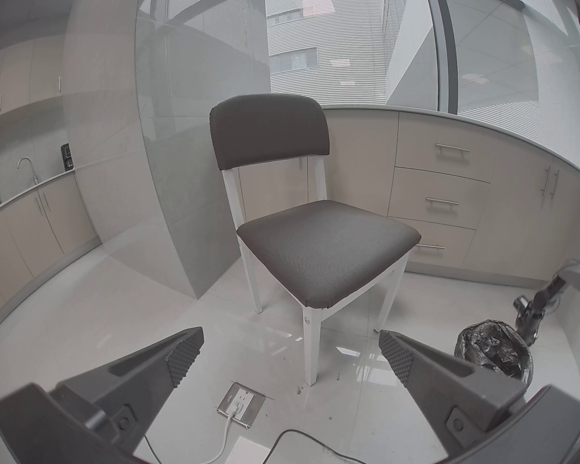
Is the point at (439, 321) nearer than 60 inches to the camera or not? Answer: Yes
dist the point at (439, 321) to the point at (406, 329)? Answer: I'd say 7.1 inches.
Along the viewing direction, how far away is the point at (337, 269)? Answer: The depth is 12.6 inches.
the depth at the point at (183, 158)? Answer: Looks like 26.2 inches.
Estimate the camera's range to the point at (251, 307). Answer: The point at (251, 307) sits about 31.1 inches away.
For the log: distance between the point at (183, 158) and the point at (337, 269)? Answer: Somewhere around 28.1 inches.
